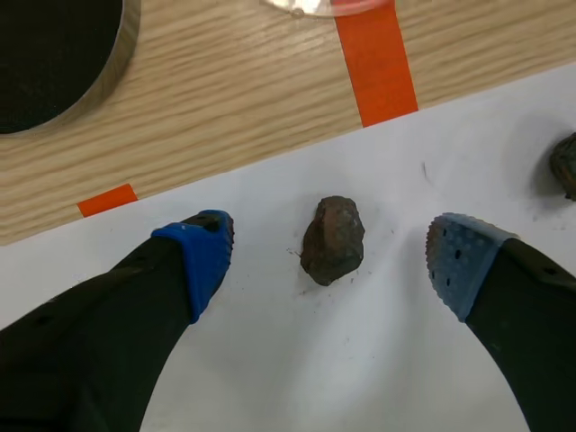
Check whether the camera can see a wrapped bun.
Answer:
Nope
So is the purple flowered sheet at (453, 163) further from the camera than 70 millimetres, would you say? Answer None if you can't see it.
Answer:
None
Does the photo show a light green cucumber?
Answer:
Nope
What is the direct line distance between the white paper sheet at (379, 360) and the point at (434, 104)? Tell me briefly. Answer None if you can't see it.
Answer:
roughly 98 millimetres
